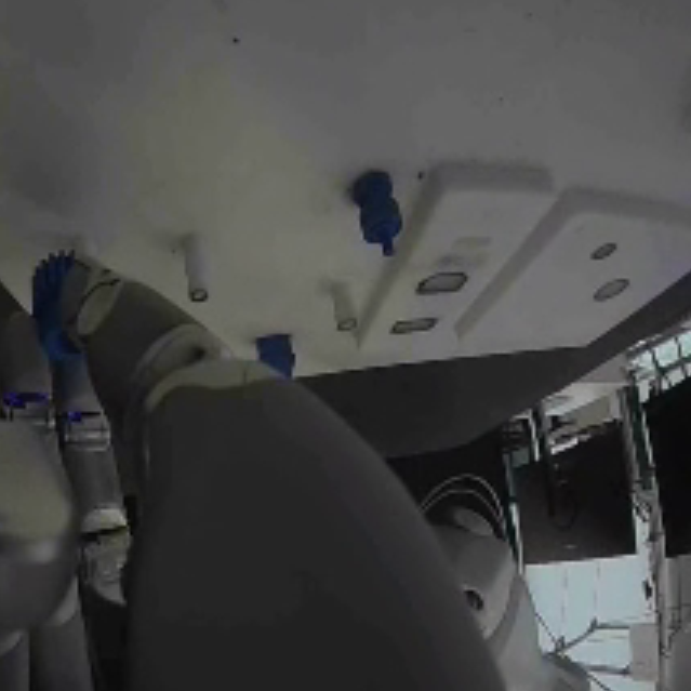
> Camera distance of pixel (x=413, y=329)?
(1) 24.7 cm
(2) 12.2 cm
1
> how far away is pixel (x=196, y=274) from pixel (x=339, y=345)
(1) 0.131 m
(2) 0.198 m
1
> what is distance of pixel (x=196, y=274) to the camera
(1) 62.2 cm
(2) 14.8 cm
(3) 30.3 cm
2
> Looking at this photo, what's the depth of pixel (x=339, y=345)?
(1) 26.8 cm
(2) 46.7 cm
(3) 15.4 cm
1
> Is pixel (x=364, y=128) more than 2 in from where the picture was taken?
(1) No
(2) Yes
2
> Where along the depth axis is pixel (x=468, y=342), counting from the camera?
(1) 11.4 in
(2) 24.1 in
1
